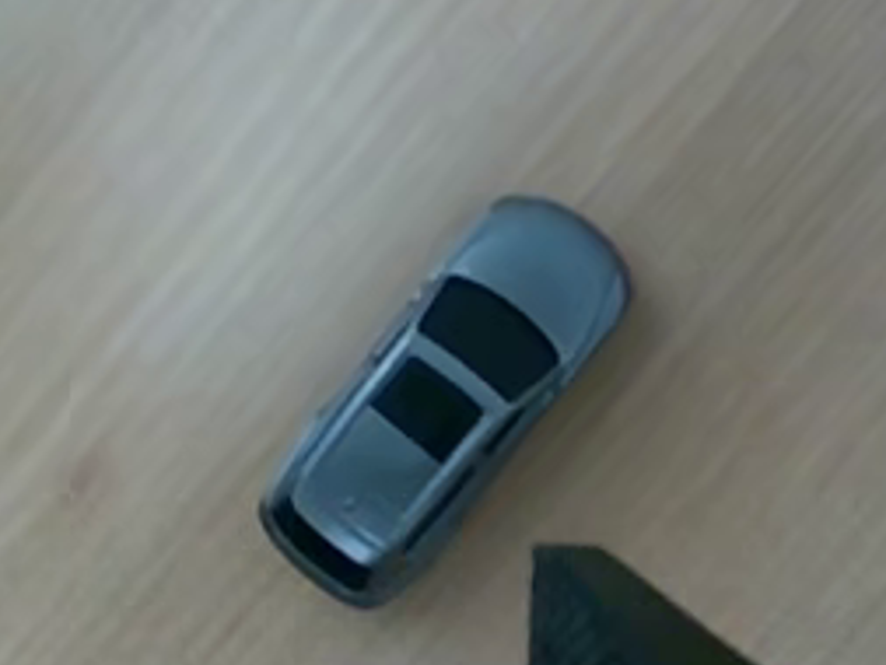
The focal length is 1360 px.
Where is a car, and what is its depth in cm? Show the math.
Position in the image: (446, 393)
Opposite edges: (305, 576), (583, 221)
Apparent size = sqrt((583 - 305)^2 + (576 - 221)^2) = 451 px
Real size ≈ 6.7 cm
Distance from the camera = focal length * real size / apparent size = 1360 * 6.7 / 451 = 20.2 cm
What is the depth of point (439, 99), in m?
0.23
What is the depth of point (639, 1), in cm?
22.0
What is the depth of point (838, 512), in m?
0.20
